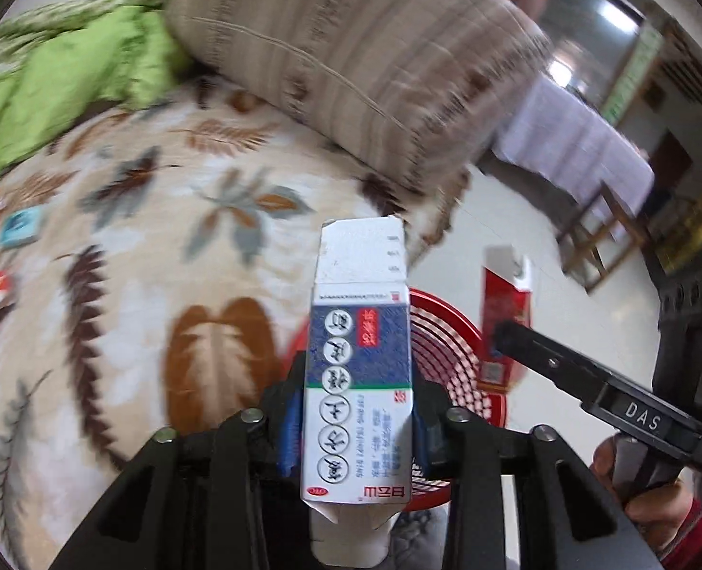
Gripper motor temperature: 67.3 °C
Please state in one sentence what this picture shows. A black gripper holds a blue and white box with Chinese lettering beside a surface covered in leaf-patterned fabric, with a red basket below.
How far does the camera sit from the leaf-patterned blanket at pixel column 164, row 250 (mm)? Roughly is fine. 248mm
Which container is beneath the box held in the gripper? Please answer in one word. Basket
Which lies at the greater depth: the spot at column 219, row 147 or the spot at column 512, row 175? The spot at column 512, row 175
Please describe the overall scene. The photo shows an indoor space with a pale floor, where leaf-patterned fabric covers a large surface with a striped cushion-like object and bright green cloth on it. In the foreground, a black gripper holds a printed carton, while another device marked DAS is held by a hand at the right near a red carton. A cloth-covered table and a wooden stool stand in the background.
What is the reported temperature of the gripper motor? The gripper motor temperature is 67.3 °C.
How far is the spot at column 217, row 424 from where the picture was taken (mm)? Roughly is fine. 195mm
the depth at the red pack at pixel column 505, row 313 (mm)? Roughly is fine. 147mm
